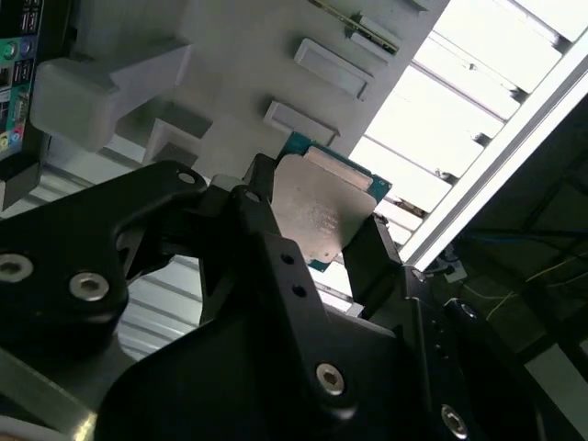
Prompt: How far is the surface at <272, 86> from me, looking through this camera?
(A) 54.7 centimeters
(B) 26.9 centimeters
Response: (B) 26.9 centimeters

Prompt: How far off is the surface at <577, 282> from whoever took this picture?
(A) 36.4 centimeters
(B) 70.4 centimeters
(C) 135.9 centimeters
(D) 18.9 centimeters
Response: (C) 135.9 centimeters

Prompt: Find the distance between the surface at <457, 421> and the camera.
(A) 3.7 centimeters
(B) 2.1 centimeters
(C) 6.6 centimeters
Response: (C) 6.6 centimeters

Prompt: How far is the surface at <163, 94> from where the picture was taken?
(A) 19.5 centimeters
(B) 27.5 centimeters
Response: (B) 27.5 centimeters

